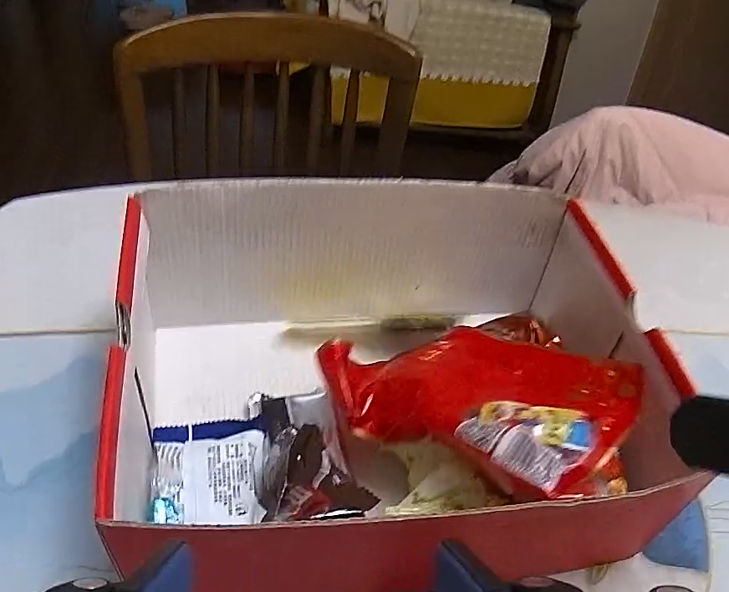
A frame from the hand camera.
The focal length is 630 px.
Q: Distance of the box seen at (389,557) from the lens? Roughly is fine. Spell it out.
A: twenty-four centimetres
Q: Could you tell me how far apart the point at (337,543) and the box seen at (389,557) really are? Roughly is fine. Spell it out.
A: three centimetres
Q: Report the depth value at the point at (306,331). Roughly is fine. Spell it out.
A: forty-three centimetres
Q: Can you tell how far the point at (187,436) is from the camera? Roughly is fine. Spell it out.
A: thirty-three centimetres
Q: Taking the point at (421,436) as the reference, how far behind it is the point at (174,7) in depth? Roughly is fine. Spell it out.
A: two hundred ninety centimetres
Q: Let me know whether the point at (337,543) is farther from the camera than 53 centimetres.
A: no
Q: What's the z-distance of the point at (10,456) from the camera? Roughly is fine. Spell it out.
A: thirty-two centimetres
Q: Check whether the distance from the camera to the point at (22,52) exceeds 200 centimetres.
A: yes
